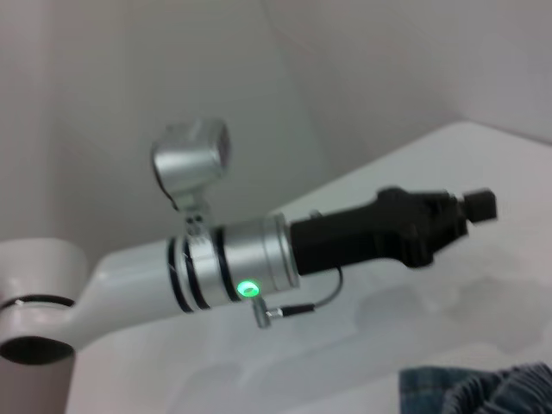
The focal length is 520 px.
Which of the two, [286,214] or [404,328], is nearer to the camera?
[404,328]

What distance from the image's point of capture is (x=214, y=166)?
330mm

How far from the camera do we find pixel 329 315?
1.612ft

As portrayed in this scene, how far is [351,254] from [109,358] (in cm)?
34.3

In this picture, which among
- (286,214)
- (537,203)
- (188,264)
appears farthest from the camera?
(286,214)

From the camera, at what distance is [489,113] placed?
66.8 centimetres

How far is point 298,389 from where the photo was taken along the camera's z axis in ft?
1.393

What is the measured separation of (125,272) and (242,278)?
0.083 m

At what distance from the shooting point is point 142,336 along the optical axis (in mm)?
588

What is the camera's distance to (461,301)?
0.440 meters

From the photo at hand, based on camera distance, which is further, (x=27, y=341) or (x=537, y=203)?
(x=537, y=203)

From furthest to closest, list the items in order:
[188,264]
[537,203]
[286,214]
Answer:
[286,214]
[537,203]
[188,264]

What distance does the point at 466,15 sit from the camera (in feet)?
1.974

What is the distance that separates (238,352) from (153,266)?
0.553ft

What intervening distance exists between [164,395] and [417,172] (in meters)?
0.401

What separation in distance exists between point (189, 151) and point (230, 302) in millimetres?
118

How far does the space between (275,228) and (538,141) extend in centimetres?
39.5

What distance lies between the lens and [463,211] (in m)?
0.371

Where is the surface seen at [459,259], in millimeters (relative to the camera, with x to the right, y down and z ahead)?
(165, 47, 489)

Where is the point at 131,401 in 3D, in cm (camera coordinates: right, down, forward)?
(-14.2, 18.3, 49.8)

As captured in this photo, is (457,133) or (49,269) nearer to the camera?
(49,269)

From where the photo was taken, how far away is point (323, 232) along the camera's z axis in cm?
37.1

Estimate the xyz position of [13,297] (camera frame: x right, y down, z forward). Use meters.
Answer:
(-0.188, 0.063, 0.369)
